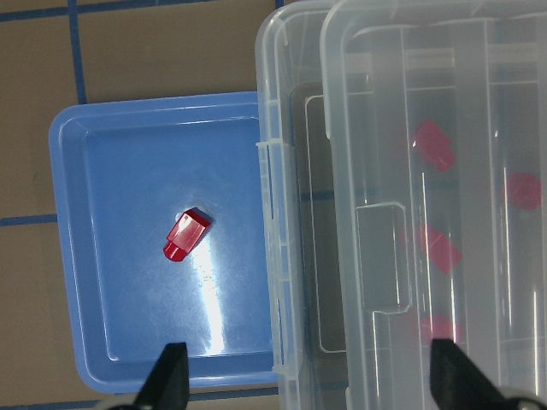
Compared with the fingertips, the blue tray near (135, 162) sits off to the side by 18.0 cm to the left.
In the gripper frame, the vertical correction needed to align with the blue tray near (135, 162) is 7.4 cm up.
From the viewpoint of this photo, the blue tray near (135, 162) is 46.6 cm away.
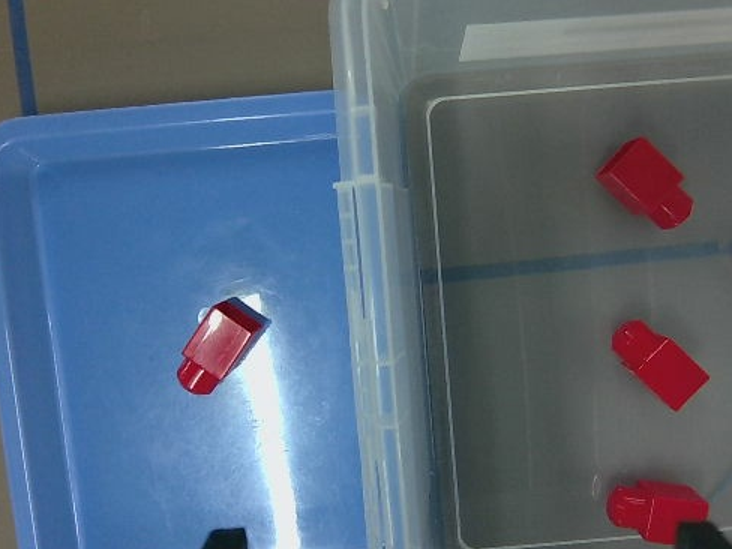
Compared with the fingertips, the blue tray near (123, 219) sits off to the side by 19.9 cm to the left.
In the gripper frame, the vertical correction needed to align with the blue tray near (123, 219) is 6.9 cm up.
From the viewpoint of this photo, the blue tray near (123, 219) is 46.0 cm away.
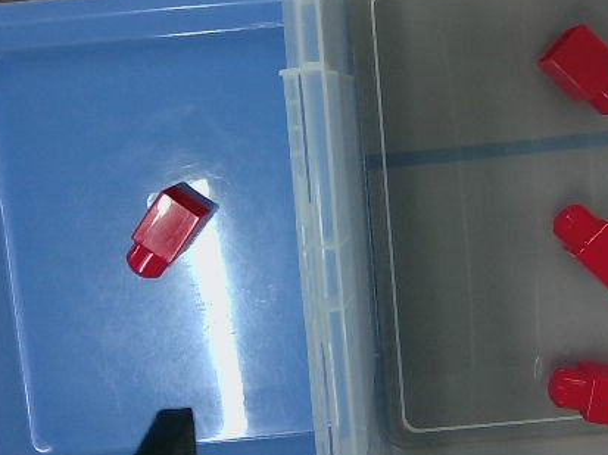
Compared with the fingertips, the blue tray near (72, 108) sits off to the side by 20.0 cm to the left.
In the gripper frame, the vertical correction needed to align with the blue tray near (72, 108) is 6.7 cm up.
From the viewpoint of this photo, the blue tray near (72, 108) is 46.1 cm away.
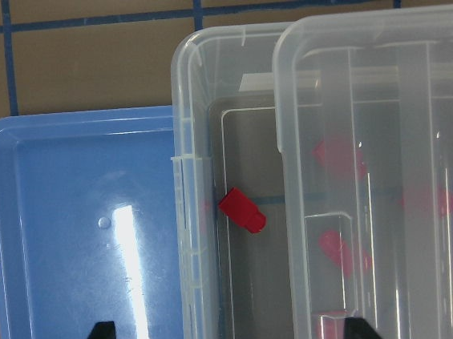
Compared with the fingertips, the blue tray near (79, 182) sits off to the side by 16.4 cm to the left.
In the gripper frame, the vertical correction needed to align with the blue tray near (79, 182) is 3.7 cm up.
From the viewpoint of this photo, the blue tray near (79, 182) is 46.8 cm away.
